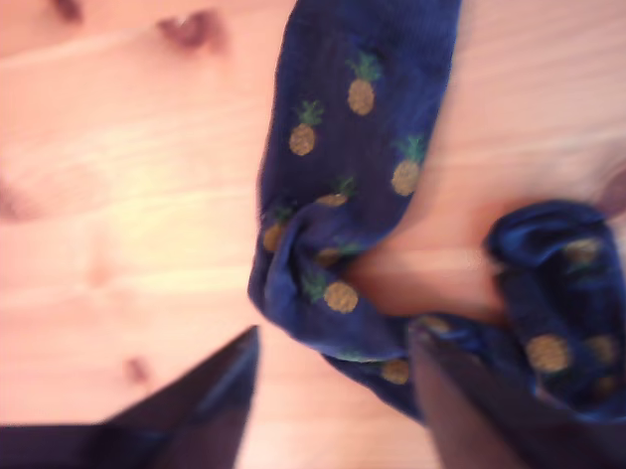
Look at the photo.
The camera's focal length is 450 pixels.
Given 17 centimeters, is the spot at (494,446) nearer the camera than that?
yes
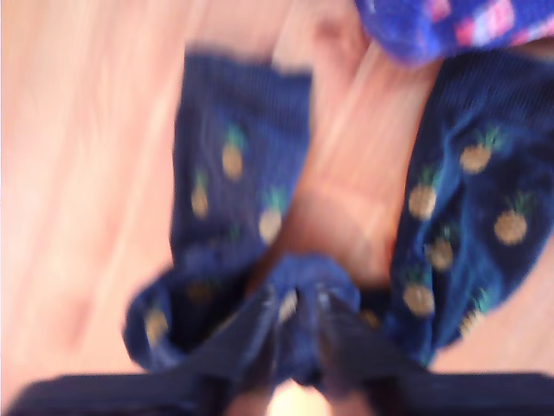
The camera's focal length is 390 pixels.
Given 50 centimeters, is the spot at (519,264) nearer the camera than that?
yes
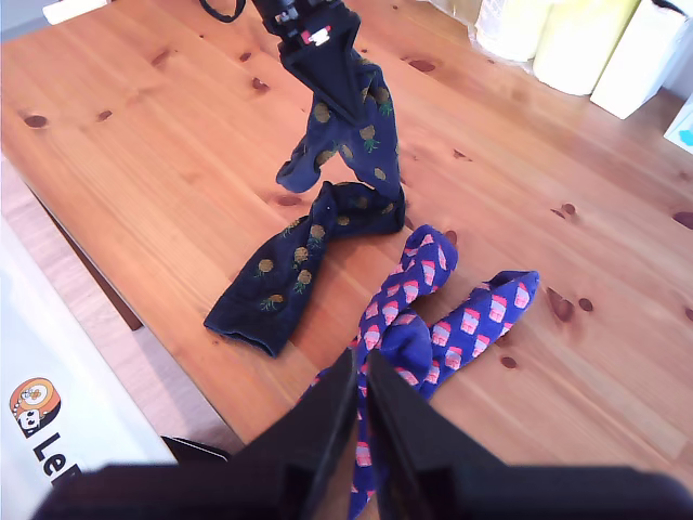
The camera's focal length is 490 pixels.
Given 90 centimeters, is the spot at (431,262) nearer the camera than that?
yes
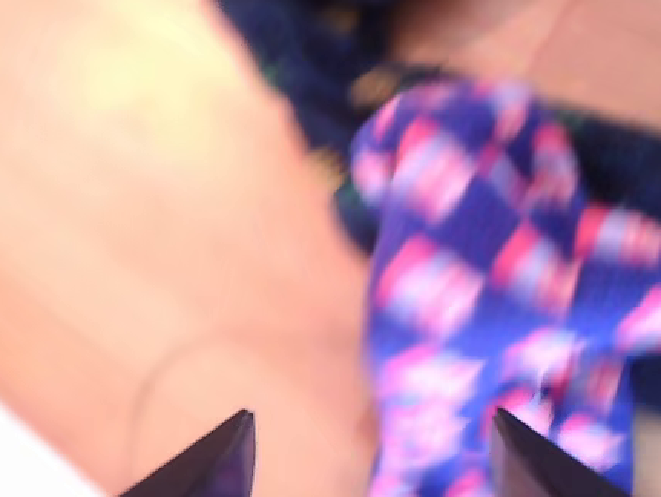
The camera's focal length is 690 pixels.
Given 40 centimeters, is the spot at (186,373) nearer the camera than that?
yes
